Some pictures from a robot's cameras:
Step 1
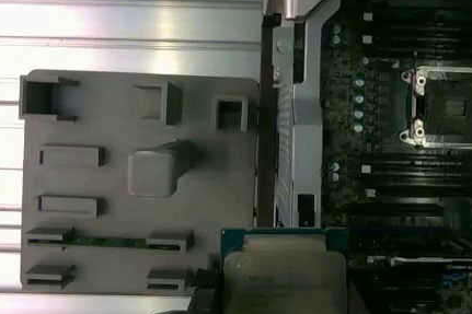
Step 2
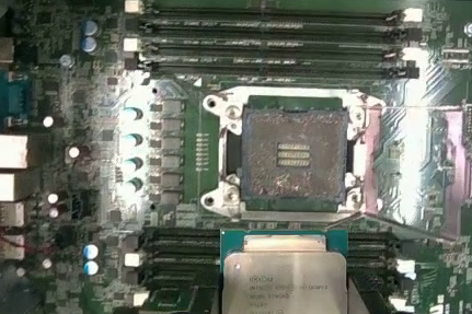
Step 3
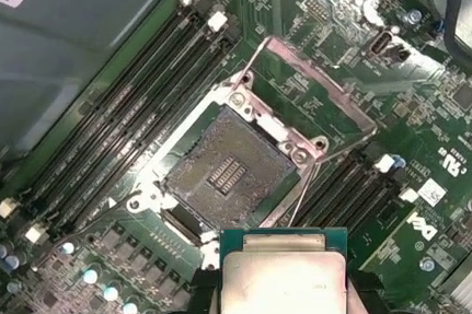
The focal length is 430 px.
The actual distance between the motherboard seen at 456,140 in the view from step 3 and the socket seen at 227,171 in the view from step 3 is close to 132 millimetres.
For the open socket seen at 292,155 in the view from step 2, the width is 87 millimetres.
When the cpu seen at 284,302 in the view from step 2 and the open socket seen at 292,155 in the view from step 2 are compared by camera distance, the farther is the open socket.
